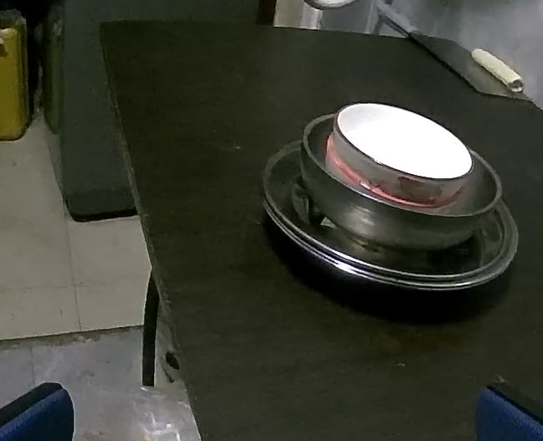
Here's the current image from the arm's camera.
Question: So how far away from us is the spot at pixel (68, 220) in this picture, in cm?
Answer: 157.6 cm.

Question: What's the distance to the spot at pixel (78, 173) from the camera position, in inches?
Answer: 58.6 in.

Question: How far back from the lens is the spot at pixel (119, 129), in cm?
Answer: 48.3 cm.

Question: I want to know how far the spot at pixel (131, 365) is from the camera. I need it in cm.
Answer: 123.0 cm.

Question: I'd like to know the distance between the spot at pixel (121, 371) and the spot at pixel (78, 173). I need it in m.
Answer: 0.530 m.

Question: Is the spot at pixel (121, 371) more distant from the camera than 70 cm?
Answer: Yep.

